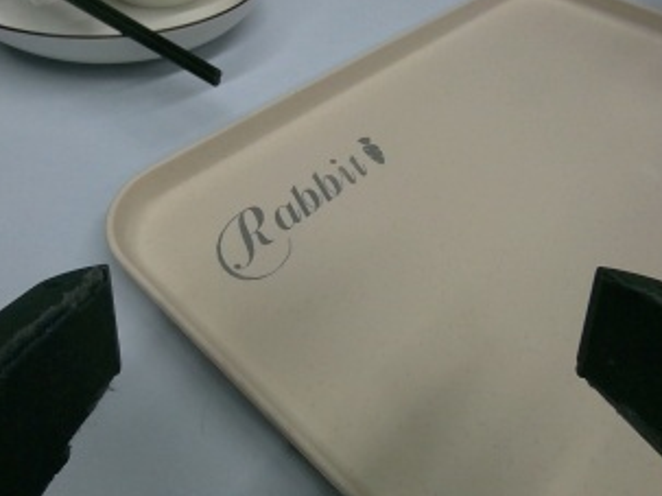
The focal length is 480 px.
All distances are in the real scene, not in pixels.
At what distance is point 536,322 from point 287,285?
0.311 ft

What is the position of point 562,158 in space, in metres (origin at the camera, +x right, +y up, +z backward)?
(0.117, 0.045, -0.247)

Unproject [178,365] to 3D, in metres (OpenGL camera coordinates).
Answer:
(-0.052, -0.040, -0.158)

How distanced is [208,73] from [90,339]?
170 millimetres

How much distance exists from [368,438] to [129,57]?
21.5 centimetres

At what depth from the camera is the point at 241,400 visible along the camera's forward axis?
15.3 cm

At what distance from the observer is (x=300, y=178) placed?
219mm

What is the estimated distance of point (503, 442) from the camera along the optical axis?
0.497 ft

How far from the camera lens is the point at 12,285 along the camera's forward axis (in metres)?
0.171

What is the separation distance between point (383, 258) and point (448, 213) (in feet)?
0.138

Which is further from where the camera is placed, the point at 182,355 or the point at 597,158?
the point at 597,158

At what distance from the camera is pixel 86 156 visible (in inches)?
8.61

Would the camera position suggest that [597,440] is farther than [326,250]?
No

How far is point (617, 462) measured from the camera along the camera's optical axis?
152 millimetres

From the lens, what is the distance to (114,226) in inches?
7.09

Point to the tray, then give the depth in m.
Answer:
(453, 306), 0.182 m

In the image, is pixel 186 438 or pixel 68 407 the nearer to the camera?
pixel 68 407

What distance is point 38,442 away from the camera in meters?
0.062
